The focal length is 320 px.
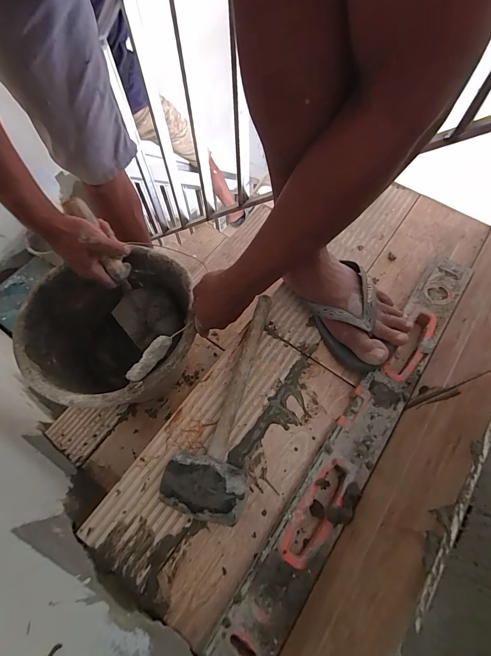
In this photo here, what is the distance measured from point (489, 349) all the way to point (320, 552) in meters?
0.264

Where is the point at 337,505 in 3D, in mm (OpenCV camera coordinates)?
(103, 198, 360)

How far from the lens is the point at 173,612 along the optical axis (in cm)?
34.0

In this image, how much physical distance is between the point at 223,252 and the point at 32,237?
1.682m

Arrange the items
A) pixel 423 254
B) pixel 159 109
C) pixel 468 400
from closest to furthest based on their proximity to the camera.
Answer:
pixel 468 400 → pixel 423 254 → pixel 159 109

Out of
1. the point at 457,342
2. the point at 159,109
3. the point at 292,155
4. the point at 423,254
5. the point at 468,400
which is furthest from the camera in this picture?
the point at 159,109

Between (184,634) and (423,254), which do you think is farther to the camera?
(423,254)

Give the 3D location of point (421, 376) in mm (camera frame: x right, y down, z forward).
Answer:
(229, 63, 422)

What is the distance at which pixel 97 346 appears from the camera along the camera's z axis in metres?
0.650

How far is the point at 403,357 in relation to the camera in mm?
463

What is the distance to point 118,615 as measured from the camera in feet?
0.961

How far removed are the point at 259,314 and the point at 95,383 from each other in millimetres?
368

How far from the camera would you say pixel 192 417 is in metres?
0.424

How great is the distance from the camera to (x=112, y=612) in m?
0.291

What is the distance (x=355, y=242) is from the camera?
553mm

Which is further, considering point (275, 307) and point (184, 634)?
point (275, 307)

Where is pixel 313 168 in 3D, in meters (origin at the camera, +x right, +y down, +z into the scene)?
(0.062, -0.144, 0.292)

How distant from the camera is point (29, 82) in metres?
0.471

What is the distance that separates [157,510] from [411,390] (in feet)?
1.133

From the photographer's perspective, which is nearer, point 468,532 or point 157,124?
point 468,532

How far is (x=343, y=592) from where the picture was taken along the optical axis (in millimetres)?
264

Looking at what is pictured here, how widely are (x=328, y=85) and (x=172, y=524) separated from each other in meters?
0.457

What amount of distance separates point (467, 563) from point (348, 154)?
0.959 feet
